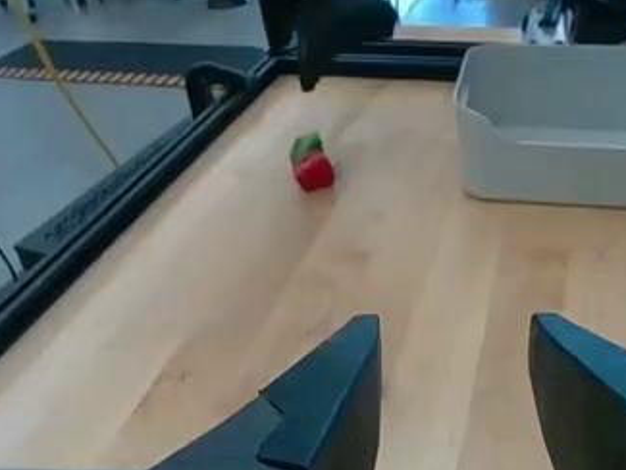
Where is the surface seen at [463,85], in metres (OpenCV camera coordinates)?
(0.124, -0.123, 0.504)

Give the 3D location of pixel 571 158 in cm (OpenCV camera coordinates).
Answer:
(19.0, -5.6, 43.9)

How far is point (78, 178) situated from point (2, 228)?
33.2 centimetres

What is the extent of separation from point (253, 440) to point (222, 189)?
503 mm

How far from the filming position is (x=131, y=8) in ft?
13.82

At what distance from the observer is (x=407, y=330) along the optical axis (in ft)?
1.27

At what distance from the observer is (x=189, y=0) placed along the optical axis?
4237mm

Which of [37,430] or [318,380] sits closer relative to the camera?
[318,380]

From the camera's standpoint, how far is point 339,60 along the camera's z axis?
0.72 m

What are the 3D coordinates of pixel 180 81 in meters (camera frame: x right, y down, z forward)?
(-0.624, -0.735, 3.123)

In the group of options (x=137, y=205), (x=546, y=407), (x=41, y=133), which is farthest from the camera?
(x=41, y=133)

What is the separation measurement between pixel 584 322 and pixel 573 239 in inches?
3.36

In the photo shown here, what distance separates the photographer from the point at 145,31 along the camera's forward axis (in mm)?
3813

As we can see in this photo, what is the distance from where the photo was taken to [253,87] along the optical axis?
2.304 feet

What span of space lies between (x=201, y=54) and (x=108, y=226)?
120.08 inches

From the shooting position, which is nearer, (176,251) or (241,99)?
(176,251)

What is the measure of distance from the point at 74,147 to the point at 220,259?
7.960ft

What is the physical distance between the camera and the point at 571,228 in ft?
1.46

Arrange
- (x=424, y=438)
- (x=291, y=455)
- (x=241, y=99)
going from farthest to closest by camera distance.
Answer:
(x=241, y=99) > (x=424, y=438) > (x=291, y=455)

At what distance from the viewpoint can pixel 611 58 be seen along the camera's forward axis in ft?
1.65

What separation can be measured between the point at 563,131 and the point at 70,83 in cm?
315.4

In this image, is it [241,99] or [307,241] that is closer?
[307,241]

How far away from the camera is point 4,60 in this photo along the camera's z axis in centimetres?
366.8
